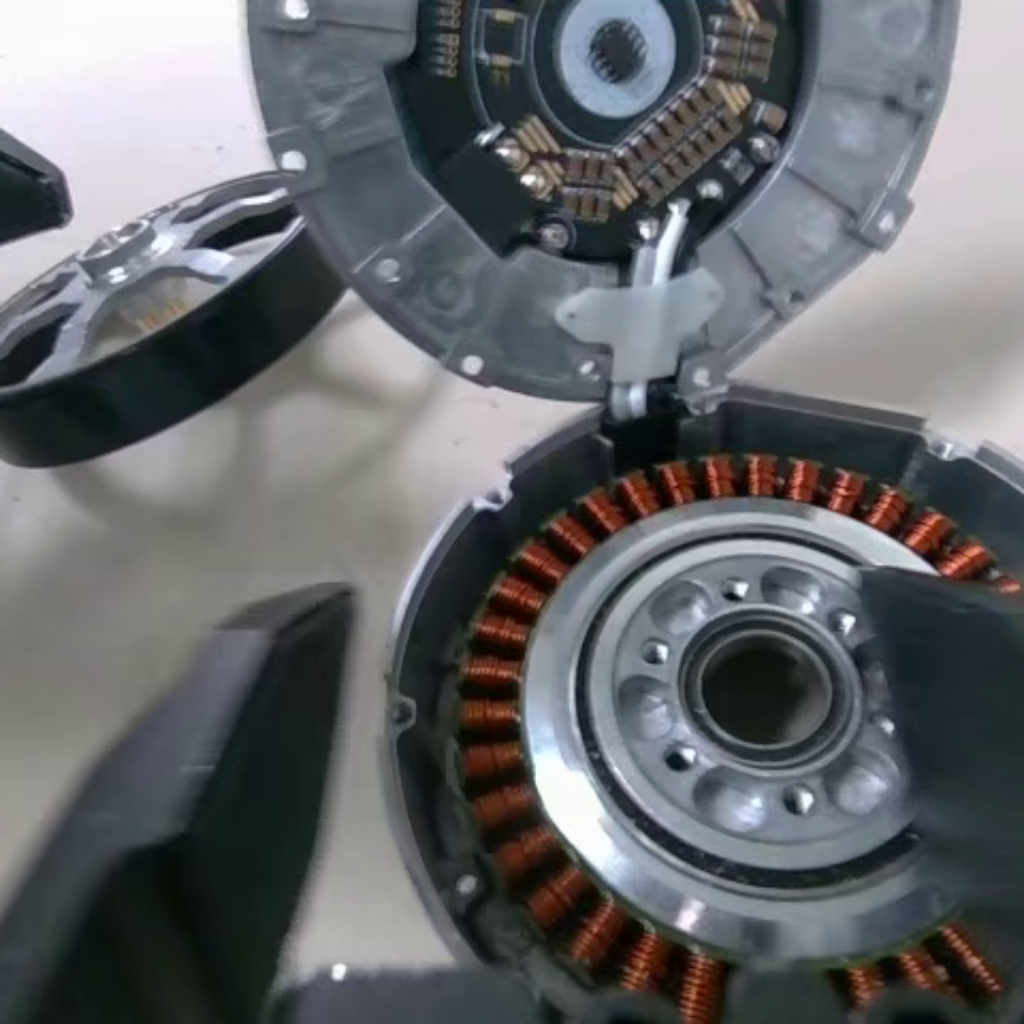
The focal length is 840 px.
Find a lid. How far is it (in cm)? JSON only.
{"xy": [589, 197], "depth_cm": 11.3}
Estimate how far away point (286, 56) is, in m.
0.097
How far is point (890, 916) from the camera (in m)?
0.087
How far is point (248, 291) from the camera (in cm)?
13.6
